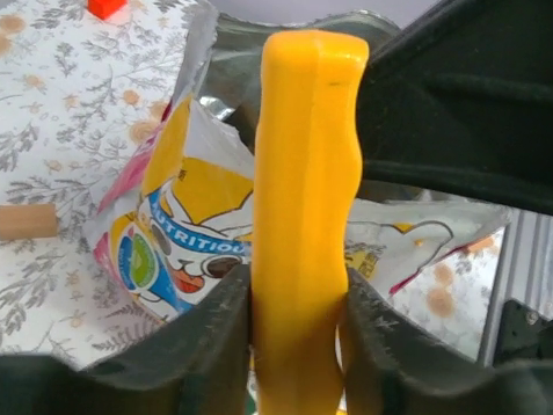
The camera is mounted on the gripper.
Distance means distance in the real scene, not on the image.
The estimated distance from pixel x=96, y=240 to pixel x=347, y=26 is 27.5 cm.
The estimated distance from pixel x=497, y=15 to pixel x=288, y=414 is 10.2 cm.
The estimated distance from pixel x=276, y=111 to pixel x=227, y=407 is 5.8 cm.
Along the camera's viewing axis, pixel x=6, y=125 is 53.9 cm out.
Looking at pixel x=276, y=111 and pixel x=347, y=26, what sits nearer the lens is pixel x=276, y=111.
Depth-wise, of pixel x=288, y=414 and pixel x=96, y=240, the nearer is pixel x=288, y=414.
